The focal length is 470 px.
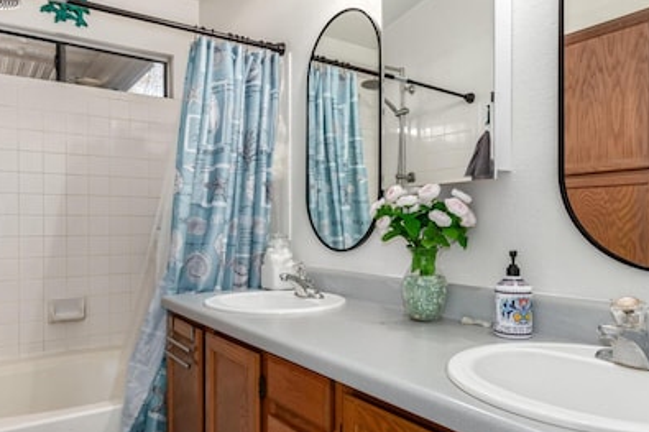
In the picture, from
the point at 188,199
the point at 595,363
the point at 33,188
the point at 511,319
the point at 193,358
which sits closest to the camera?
the point at 595,363

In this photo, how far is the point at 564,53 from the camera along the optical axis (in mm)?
1140

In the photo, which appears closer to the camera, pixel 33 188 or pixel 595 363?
pixel 595 363

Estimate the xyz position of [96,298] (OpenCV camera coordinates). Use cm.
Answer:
(-132, 47, 268)

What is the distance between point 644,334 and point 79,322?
267 centimetres

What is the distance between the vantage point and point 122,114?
9.16ft

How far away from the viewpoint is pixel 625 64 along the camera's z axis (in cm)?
104

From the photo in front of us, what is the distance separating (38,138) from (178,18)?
116cm

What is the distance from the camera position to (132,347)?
2001mm

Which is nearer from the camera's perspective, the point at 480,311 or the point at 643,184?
the point at 643,184

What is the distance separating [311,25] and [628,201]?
1.50m

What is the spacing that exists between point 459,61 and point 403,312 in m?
0.77

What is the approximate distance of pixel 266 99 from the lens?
2181 mm

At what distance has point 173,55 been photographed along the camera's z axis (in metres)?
2.95

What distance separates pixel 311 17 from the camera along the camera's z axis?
2072 mm

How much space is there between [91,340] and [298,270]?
151 cm

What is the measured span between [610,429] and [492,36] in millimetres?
1012

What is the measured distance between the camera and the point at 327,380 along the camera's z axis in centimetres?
104

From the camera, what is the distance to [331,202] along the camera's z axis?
76.2 inches

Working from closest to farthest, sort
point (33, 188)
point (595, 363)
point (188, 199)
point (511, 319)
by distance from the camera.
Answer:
point (595, 363) → point (511, 319) → point (188, 199) → point (33, 188)

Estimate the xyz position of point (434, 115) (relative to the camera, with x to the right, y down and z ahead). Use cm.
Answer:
(34, -31, 148)

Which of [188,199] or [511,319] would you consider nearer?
[511,319]

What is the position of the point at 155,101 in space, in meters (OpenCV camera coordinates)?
(-1.04, -0.70, 2.90)
